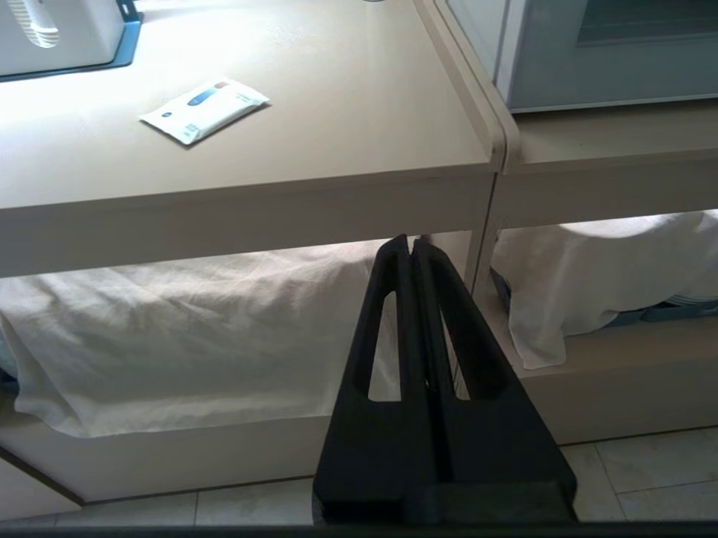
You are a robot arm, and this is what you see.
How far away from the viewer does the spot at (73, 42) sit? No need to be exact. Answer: It's about 0.65 m away.
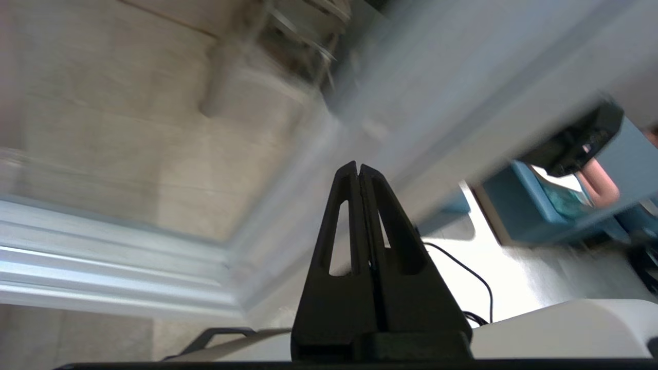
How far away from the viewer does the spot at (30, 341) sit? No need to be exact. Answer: It's about 0.88 m away.
